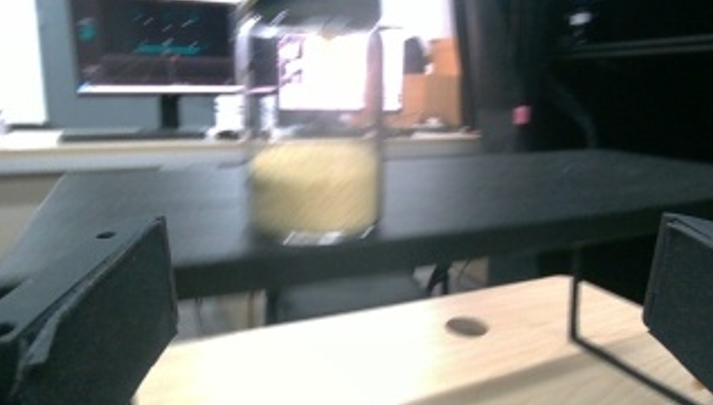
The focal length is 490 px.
Query: Quick one: depth of point (390, 390)?
a. 22.8 centimetres
b. 45.9 centimetres
c. 16.1 centimetres
d. 32.3 centimetres
Result: b. 45.9 centimetres
Query: Please verify whether the lens is less than 59 centimetres from point (70, 169).
a. No
b. Yes
Result: a. No
Query: Say the depth of point (187, 217).
a. 22.0 centimetres
b. 5.0 centimetres
c. 10.5 centimetres
d. 46.1 centimetres
Result: a. 22.0 centimetres
Query: Does point (489, 356) appear closer to the camera than point (253, 30) in this picture?
a. No
b. Yes
Result: a. No
